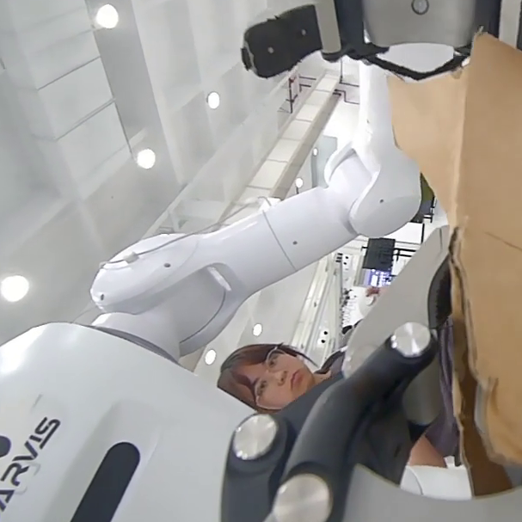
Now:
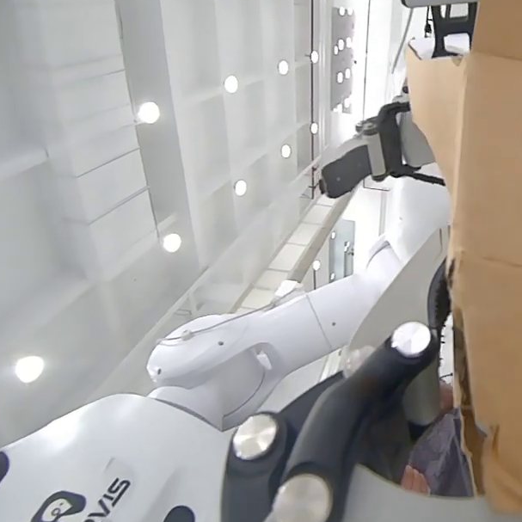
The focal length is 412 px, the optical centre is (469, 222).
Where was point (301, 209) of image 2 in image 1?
[280, 124]
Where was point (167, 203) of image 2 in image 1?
[136, 117]
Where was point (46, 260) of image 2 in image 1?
[16, 178]
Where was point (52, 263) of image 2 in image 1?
[23, 181]
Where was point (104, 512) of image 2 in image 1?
[31, 454]
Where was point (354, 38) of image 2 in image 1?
out of view
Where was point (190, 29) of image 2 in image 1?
out of view
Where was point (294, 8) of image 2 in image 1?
out of view
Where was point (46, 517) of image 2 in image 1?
out of view
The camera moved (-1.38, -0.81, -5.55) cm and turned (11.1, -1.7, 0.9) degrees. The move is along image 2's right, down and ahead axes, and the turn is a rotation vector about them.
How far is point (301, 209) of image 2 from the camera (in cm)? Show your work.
Same point in image 1: (280, 124)
Lens distortion: small
Corrected for the turn = (280, 124) rotated by (-11.1, 1.7, -0.9) degrees = (298, 209)
Shift in x = 298 - 301 = -3 px, too small to triangulate
Estimated depth ≈ 691.8 cm
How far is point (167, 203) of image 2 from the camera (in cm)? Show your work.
Same point in image 1: (136, 117)
Lens distortion: too large to triangulate
Estimated depth ≈ 483.2 cm
